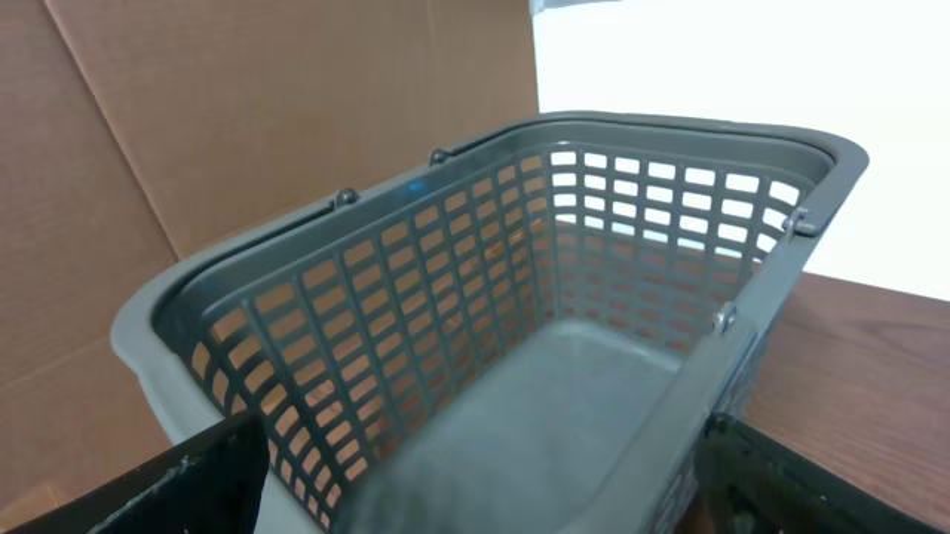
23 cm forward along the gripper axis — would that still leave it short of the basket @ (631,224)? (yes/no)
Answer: Yes.
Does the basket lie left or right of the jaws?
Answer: Right, I think.
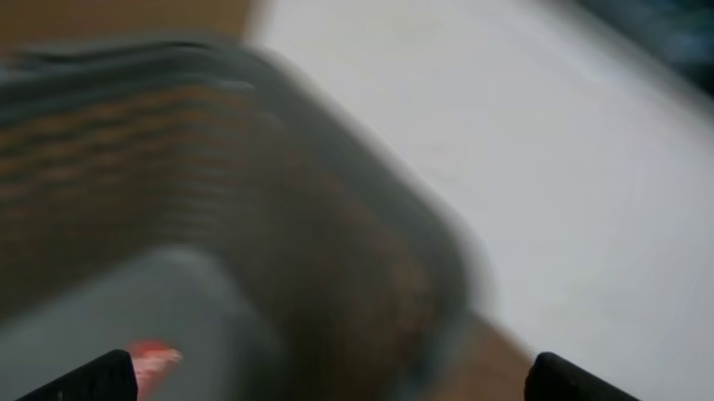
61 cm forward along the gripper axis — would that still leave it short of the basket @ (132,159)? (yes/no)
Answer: No.
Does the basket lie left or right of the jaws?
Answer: Left, I think.
